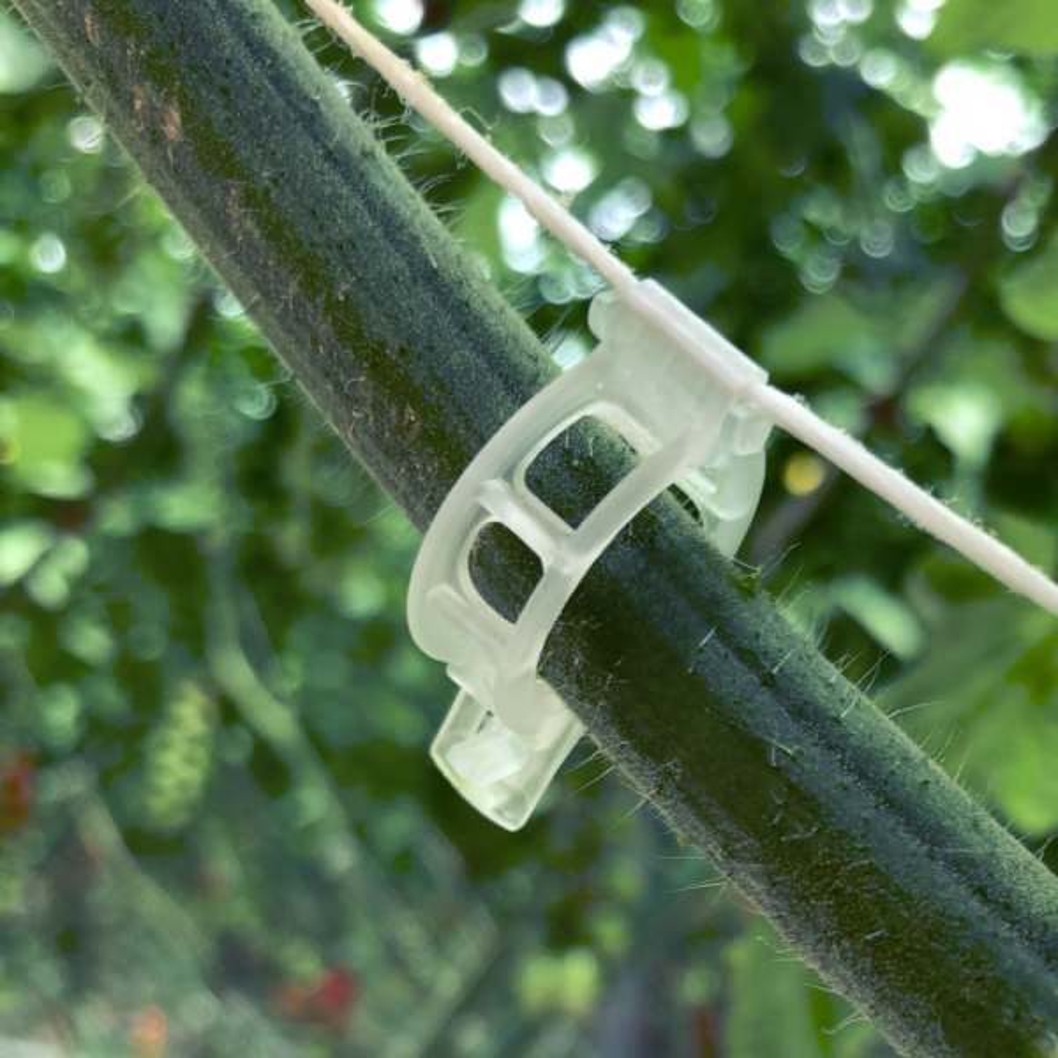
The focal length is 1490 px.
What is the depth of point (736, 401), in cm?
9.2
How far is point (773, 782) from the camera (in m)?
0.097
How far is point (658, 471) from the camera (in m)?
0.091
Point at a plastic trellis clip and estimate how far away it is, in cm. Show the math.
Position in the image: (672, 445)
Opposite edges: (439, 767), (693, 318)
Size in the image = √((693 − 439)² + (767 − 318)²) = 516 px
Physical size ≈ 3.3 cm
Depth = focal length × physical size / size in the image = 1490 × 3.3 / 516 = 9.5 cm
